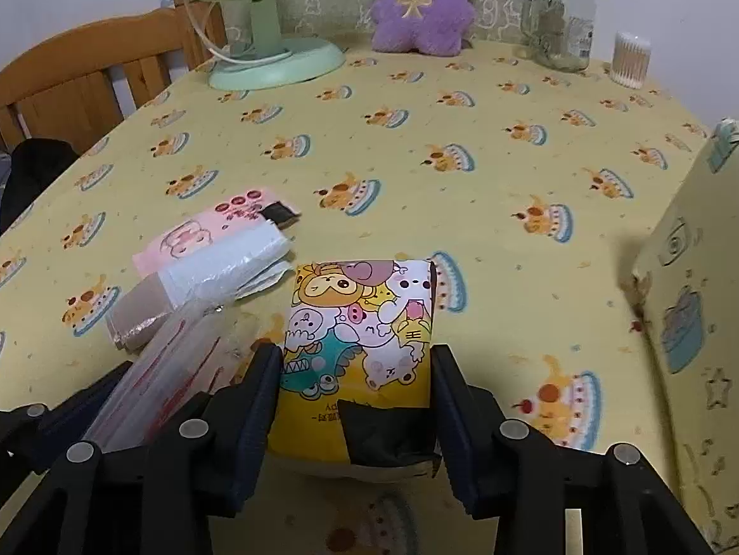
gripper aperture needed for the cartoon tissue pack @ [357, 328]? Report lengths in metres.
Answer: 0.043m
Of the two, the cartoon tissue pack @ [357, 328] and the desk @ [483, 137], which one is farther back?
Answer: The desk
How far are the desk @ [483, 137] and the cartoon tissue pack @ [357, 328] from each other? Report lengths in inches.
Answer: 8.6in
